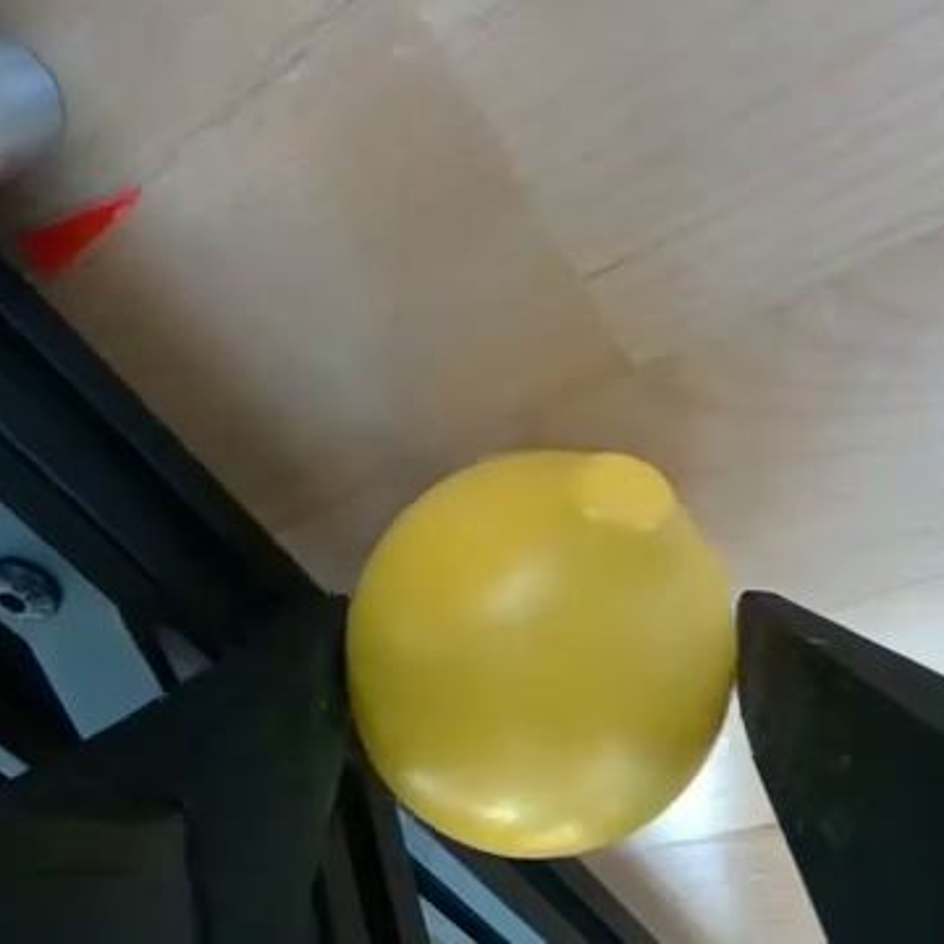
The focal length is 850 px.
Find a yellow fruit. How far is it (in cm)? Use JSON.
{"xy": [544, 651], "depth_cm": 8.6}
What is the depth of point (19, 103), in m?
0.086
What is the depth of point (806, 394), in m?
0.102
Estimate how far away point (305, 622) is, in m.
0.095
